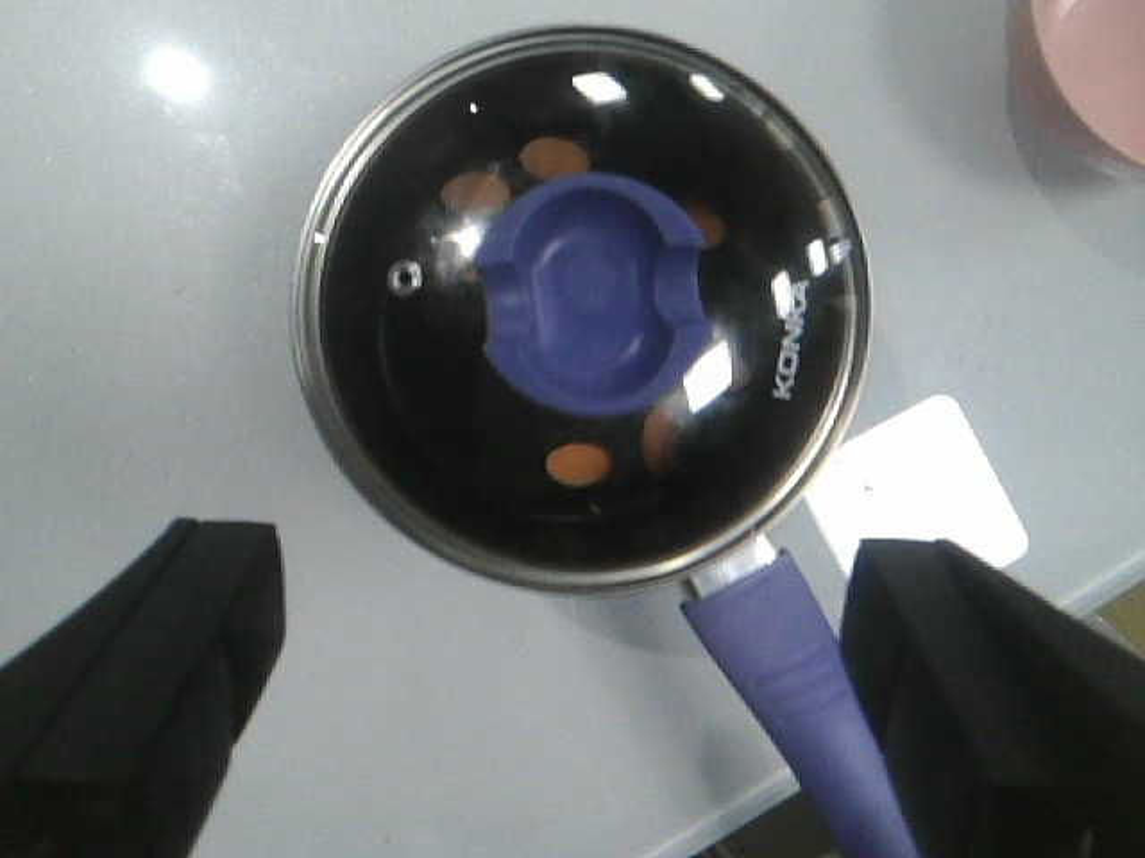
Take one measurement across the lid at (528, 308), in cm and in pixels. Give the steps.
Physical size ≈ 17.1 cm
Opposite edges: (296, 308), (868, 308)
Apparent size = 868 − 296 = 572 px
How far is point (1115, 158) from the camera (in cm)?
30.5
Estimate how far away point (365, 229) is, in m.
0.263
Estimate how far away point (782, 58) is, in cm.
35.7
